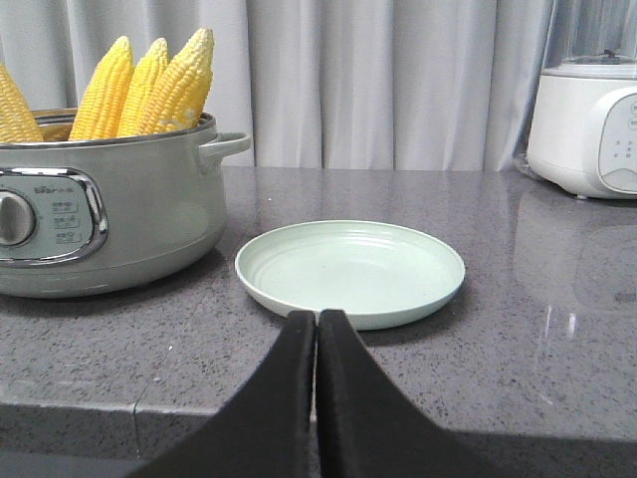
To reach the light green plate, the hand has to go right.
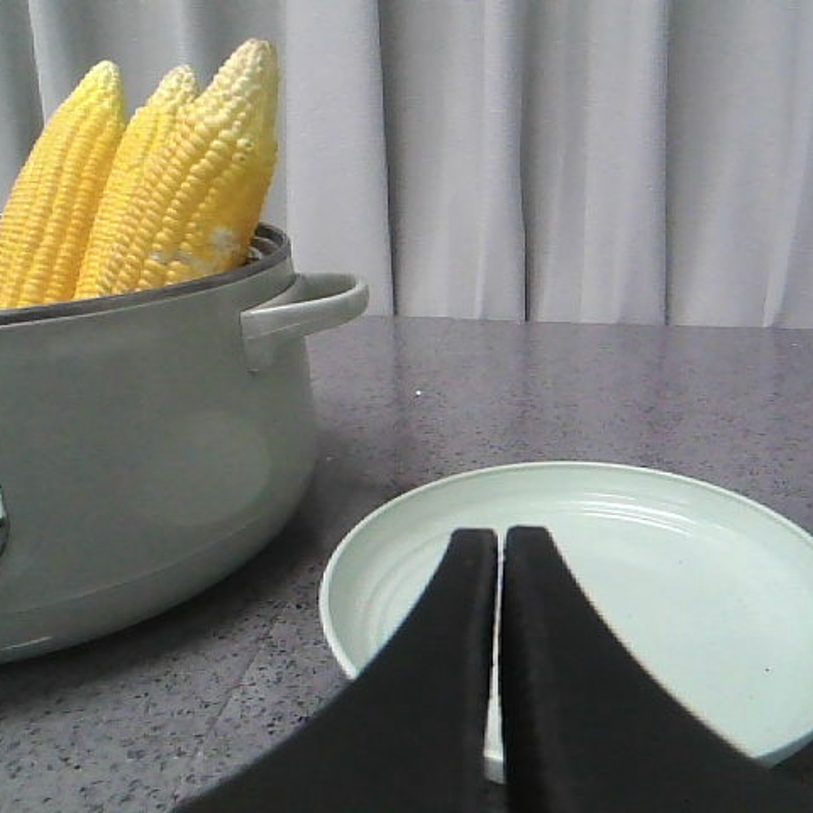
To reach the light green plate, the hand has to go right.
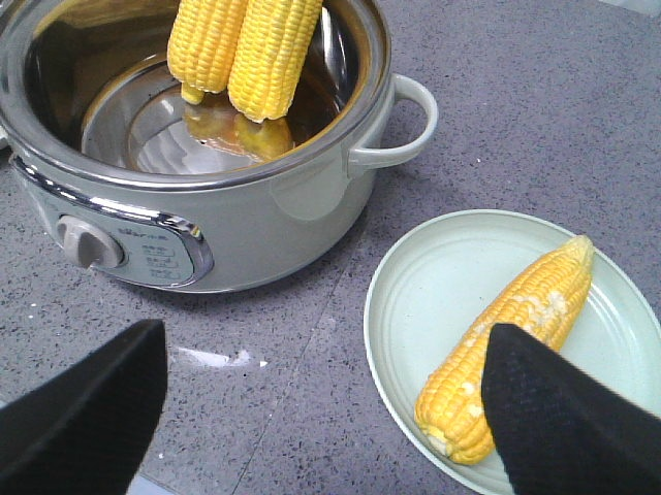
To reach the corn at (279, 26), the hand has to go left.
